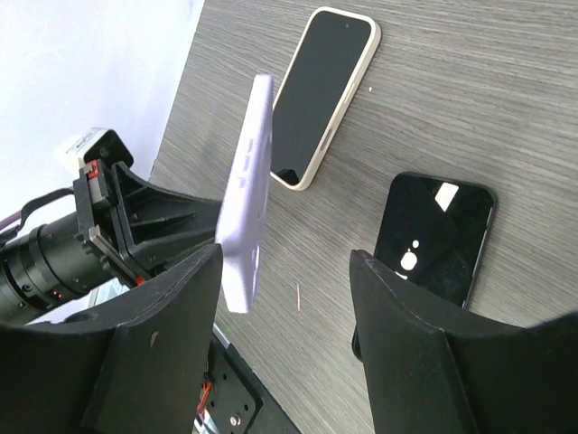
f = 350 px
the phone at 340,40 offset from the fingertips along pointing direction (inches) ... 8.4
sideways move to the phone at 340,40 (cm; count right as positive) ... 4.2
